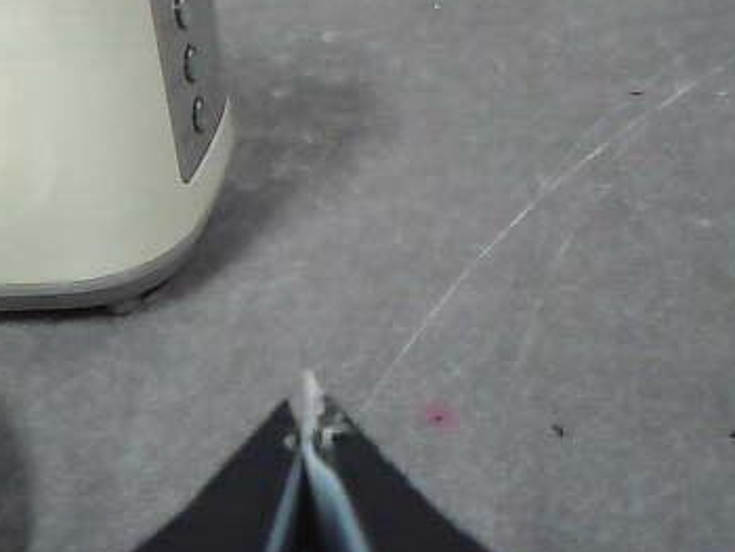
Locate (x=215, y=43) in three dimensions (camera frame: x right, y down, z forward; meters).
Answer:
(-0.062, -0.095, 0.379)

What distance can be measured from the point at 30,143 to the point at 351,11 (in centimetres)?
35.1

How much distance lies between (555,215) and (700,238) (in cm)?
5.7

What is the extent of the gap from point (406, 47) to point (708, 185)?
215 millimetres

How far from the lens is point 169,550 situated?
88 mm

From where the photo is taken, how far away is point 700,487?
11.06 inches

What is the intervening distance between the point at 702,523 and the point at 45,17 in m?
0.240

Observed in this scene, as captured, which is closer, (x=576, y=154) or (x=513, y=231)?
(x=513, y=231)

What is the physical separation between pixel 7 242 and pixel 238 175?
138mm

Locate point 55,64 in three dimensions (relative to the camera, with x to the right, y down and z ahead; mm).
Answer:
(-98, -67, 290)

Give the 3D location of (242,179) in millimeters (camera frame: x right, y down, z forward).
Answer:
(-59, -45, 440)

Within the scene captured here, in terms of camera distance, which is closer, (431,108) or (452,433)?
(452,433)

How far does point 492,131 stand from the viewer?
0.467 metres

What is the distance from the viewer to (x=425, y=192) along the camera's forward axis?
1.384 ft

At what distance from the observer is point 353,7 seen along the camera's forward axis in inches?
24.45

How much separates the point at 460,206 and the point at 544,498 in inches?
6.37

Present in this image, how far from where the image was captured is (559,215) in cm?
40.2

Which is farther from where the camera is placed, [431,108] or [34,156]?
[431,108]

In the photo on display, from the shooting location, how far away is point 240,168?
0.448 meters

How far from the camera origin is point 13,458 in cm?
30.0

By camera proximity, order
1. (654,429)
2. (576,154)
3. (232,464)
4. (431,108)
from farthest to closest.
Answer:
(431,108) → (576,154) → (654,429) → (232,464)

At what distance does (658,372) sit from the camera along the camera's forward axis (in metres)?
0.321

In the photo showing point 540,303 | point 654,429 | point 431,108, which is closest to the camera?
point 654,429
